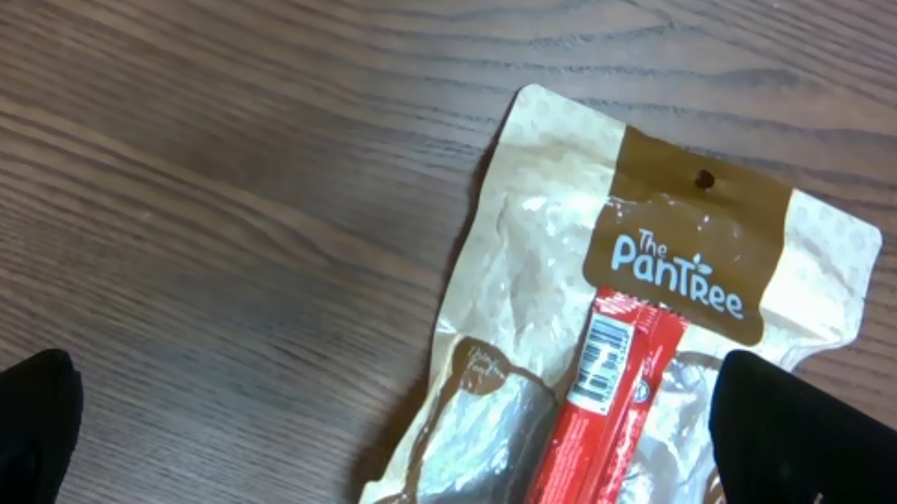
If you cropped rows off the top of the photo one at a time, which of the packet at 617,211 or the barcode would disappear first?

The packet

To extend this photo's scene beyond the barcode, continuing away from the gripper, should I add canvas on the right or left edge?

Right

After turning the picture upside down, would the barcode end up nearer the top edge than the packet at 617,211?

Yes

